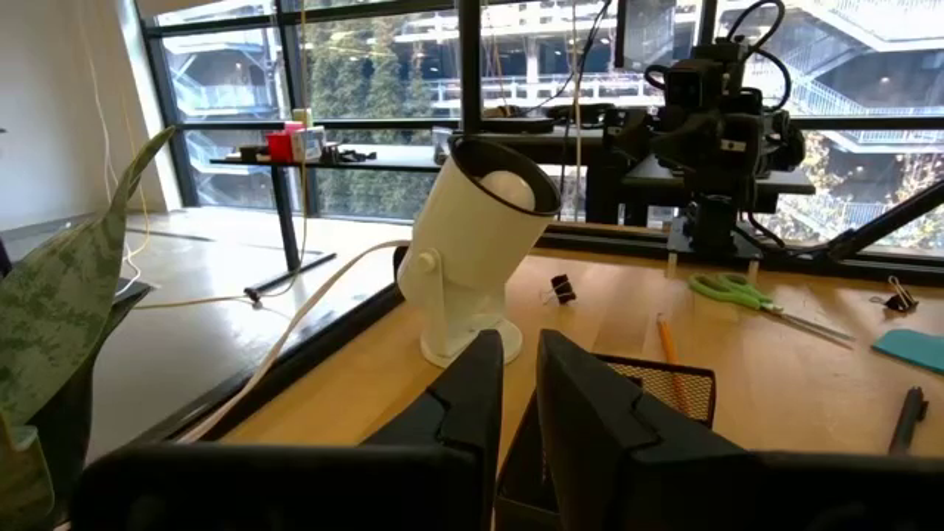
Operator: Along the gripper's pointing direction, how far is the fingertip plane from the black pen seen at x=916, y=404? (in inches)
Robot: 8.3 in.
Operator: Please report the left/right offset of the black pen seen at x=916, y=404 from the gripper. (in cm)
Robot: 32.7 cm to the right.
